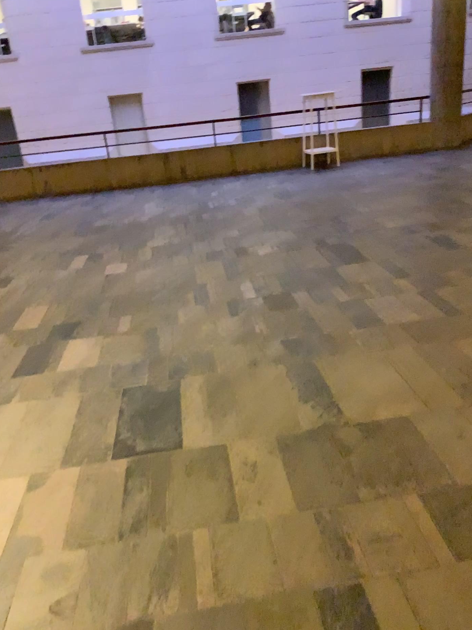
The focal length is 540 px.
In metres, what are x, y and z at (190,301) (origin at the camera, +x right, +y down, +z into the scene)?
(-0.33, -0.10, 3.94)

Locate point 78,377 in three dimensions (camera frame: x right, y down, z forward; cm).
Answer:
(-87, 34, 299)

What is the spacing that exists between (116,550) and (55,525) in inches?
11.0

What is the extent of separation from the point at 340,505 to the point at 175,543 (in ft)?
1.89

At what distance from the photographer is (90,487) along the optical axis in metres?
2.09

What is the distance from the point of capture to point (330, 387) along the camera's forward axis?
8.55 ft

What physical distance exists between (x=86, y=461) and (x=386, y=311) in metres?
2.01

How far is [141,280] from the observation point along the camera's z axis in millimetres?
4506

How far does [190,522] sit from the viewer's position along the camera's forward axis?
187 cm

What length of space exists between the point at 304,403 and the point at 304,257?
7.60 feet

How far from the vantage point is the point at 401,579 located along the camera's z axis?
1596 mm

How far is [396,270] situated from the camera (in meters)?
4.05

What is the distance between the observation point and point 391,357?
2.82 meters

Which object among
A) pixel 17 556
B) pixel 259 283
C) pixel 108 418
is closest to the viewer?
pixel 17 556

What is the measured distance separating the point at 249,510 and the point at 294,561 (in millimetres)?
267

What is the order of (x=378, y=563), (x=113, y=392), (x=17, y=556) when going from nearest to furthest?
(x=378, y=563), (x=17, y=556), (x=113, y=392)

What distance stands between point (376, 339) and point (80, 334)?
1.89m

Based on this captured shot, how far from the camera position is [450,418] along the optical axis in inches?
89.4

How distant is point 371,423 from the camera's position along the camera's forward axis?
7.59 ft

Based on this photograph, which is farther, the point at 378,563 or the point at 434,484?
the point at 434,484

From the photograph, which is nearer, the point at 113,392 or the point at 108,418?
the point at 108,418

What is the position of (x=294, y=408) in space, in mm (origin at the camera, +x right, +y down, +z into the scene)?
(268, 424, 2479)
